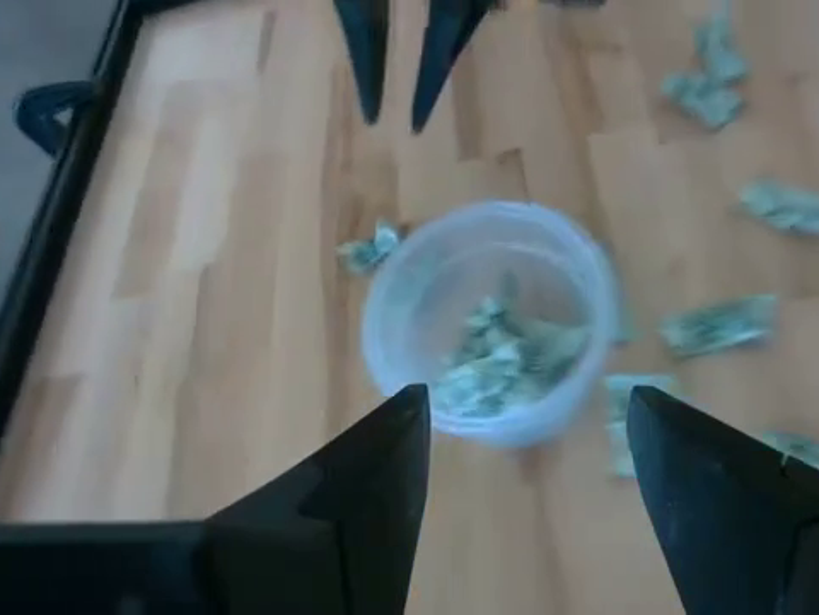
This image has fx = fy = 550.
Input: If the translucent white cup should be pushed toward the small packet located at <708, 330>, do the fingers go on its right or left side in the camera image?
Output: left
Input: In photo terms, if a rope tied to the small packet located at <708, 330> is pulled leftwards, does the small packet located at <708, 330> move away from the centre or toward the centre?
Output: toward the centre
